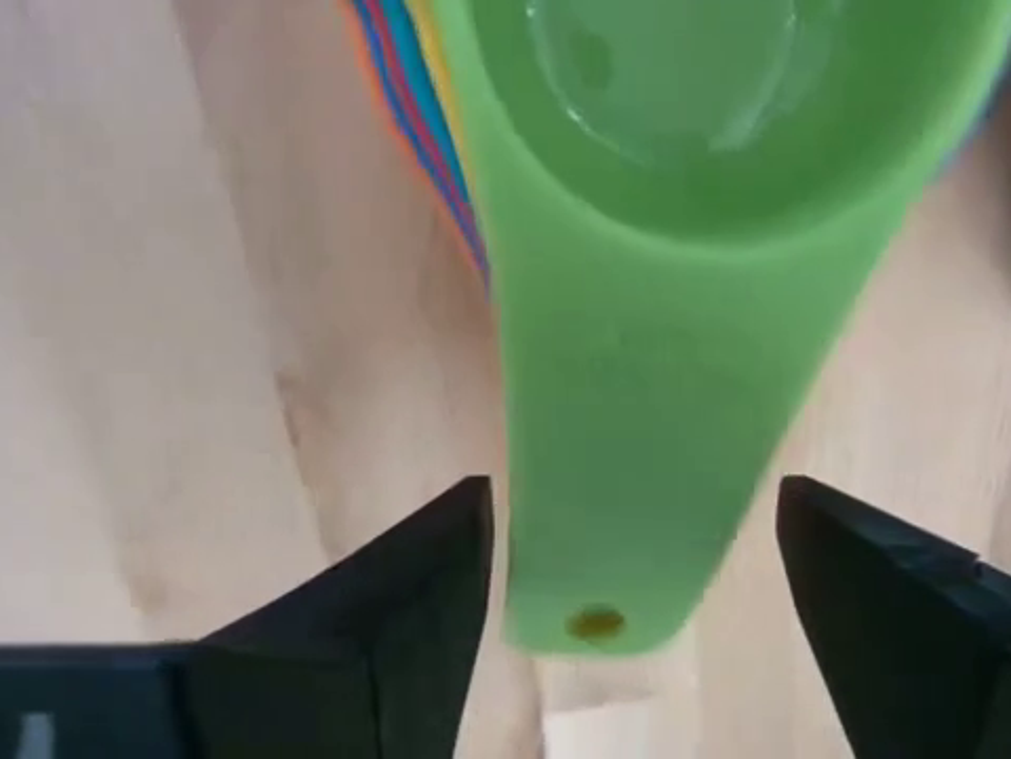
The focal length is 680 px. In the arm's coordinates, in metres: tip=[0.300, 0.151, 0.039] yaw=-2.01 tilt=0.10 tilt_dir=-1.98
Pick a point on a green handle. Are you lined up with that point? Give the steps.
Green handle: at (618, 452)
Spot straight below the gripper: (648, 498)
Error right in the picture ≈ -0.006 m
Error up in the picture ≈ 0.014 m
Picture right, in the arm's axes = (cos(yaw), sin(yaw)) = (cos(-2.01), sin(-2.01)) = (-0.425, -0.905)
Picture up, in the arm's axes = (-sin(yaw), cos(yaw)) = (0.905, -0.425)
Move = error right · picture right + error up · picture up = -0.006 · (-0.425, -0.905) + 0.014 · (0.905, -0.425) = (0.015, -0.001) m
New position = tip + move = (0.300, 0.151) + (0.015, -0.001) = (0.315, 0.150) m
Length of the move = √(0.015² + (-0.001)²) = 0.015 m
Lined up (within 0.02 m)? 0.015 < 0.02, so yes
